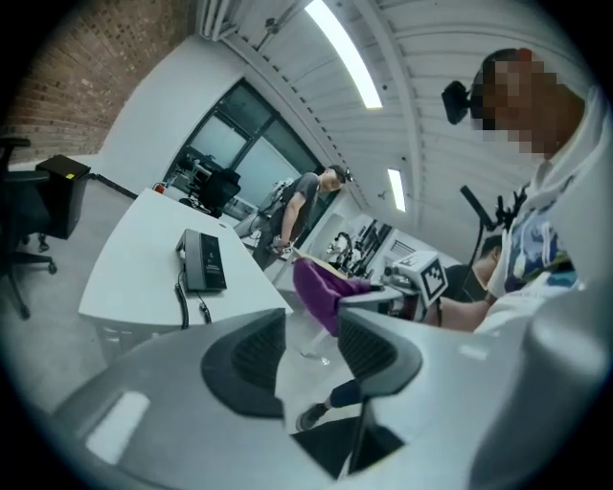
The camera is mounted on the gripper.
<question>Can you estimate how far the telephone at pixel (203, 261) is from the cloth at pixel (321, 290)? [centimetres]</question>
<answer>35.6</answer>
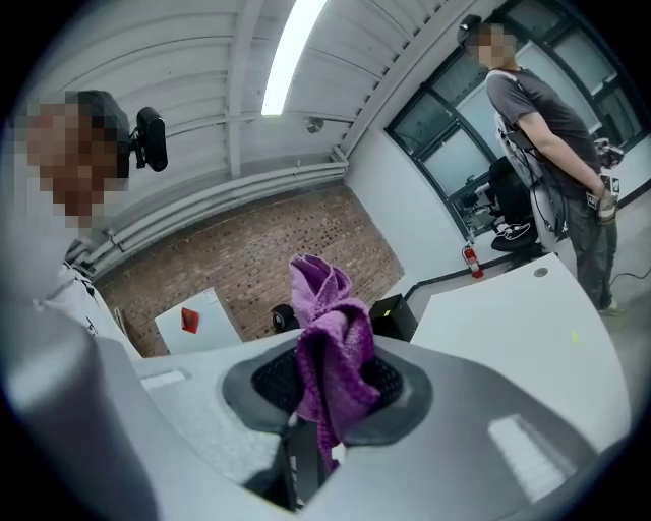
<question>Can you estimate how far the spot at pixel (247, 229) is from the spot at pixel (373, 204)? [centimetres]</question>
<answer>201.4</answer>
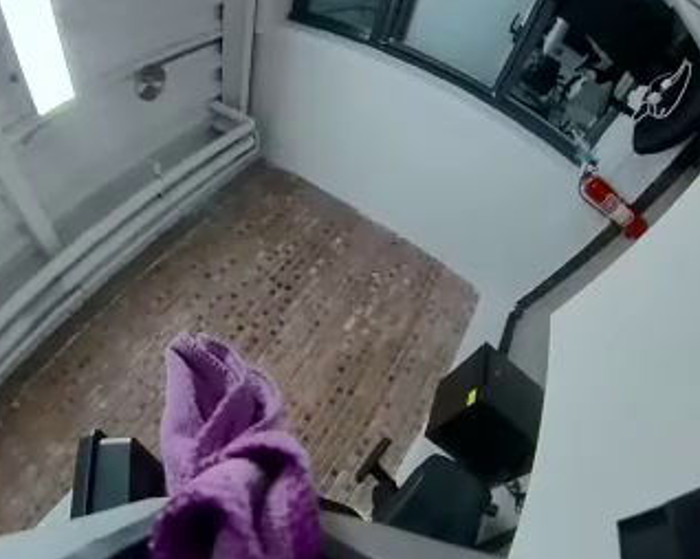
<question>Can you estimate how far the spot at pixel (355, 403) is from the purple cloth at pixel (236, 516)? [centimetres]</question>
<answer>193.8</answer>
